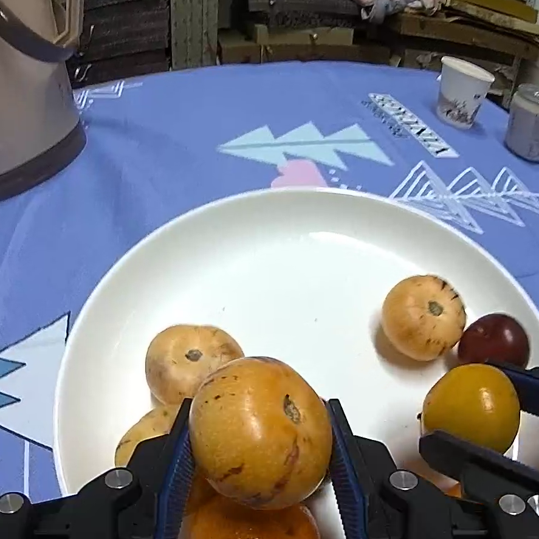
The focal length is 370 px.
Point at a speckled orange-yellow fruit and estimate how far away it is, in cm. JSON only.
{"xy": [261, 432], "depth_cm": 8.7}
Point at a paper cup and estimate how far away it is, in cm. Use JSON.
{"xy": [465, 92], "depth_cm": 35.3}
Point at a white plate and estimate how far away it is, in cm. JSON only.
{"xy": [279, 241], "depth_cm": 22.9}
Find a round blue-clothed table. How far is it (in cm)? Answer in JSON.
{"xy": [164, 126], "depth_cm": 36.2}
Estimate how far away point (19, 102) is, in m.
0.247
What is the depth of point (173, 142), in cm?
33.9
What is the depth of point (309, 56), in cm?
107.3
